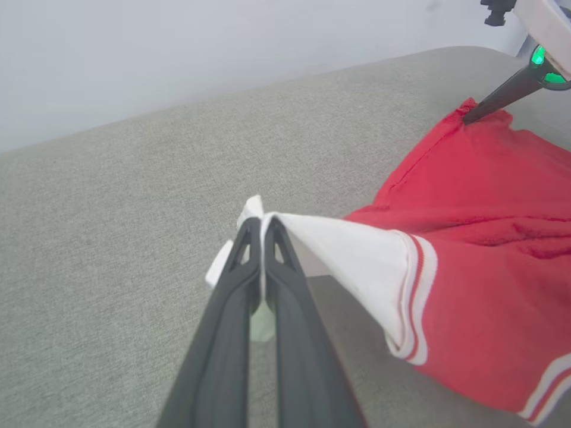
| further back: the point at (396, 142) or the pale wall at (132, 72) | the pale wall at (132, 72) |
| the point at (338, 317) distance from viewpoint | 20 centimeters |
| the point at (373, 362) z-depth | 19 centimeters |
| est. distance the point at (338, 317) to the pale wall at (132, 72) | 53 centimeters |
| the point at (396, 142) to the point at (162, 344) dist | 29 centimeters |
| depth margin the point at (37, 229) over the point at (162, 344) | 5 centimeters |
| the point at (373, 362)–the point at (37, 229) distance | 29 centimeters |
